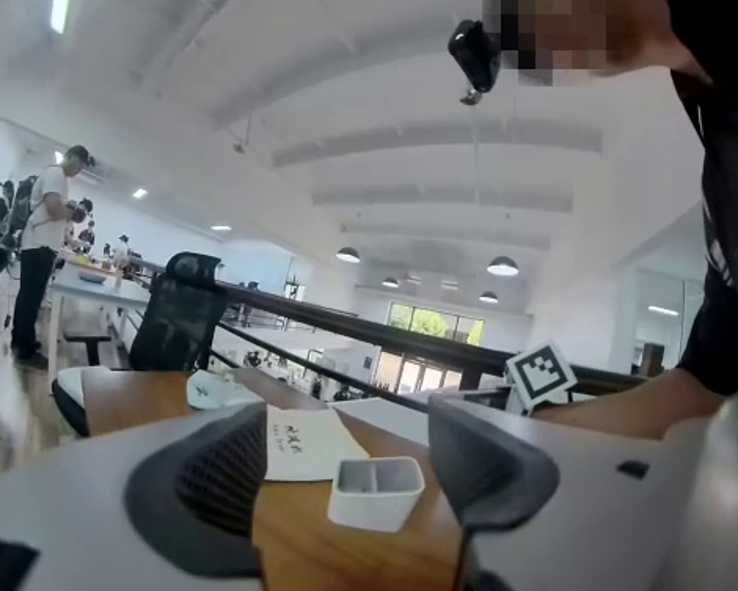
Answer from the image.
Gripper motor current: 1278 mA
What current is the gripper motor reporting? 1278 mA
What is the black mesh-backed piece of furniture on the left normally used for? Sitting on
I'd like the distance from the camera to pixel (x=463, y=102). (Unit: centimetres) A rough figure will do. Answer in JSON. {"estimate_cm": 154}
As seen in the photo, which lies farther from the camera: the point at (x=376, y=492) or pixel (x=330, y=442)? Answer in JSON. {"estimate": "pixel (x=330, y=442)"}
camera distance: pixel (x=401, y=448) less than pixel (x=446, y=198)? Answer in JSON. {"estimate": true}
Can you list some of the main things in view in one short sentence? There is a small white container, some paper with handwriting, a wooden tabletop, an office chair, a black-and-white square marker, a railing, ceiling lamps and a few people.
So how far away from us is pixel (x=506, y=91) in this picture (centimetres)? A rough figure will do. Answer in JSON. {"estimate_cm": 196}
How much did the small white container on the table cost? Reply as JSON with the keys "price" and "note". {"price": null, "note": "The price can't be told from the photo."}
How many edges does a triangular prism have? Nine edges
